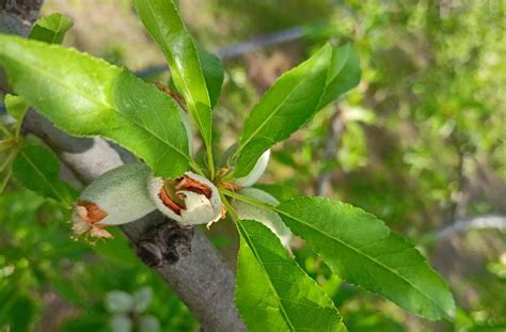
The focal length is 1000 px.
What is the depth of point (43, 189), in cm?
31.9
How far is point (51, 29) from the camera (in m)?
0.28
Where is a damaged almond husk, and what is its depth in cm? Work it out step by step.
Location: (112, 201)
Edges: (74, 230), (151, 172)
Size in the image = √((151 − 74)² + (230 − 172)²) = 96 px
Real size ≈ 2.6 cm
Distance from the camera = focal length × real size ÷ size in the image = 1000 × 2.6 ÷ 96 = 27.1 cm
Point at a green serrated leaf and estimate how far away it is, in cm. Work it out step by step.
Location: (368, 255)
Edges: (285, 202), (454, 309)
Size in the image = √((454 − 285)² + (309 − 202)²) = 200 px
Real size ≈ 5.5 cm
Distance from the camera = focal length × real size ÷ size in the image = 1000 × 5.5 ÷ 200 = 27.5 cm
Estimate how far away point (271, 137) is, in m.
0.28
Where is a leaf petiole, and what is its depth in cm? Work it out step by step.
Location: (250, 201)
Edges: (220, 190), (282, 212)
Size in the image = √((282 − 220)² + (212 − 190)²) = 66 px
Real size ≈ 1.8 cm
Distance from the camera = focal length × real size ÷ size in the image = 1000 × 1.8 ÷ 66 = 27.3 cm
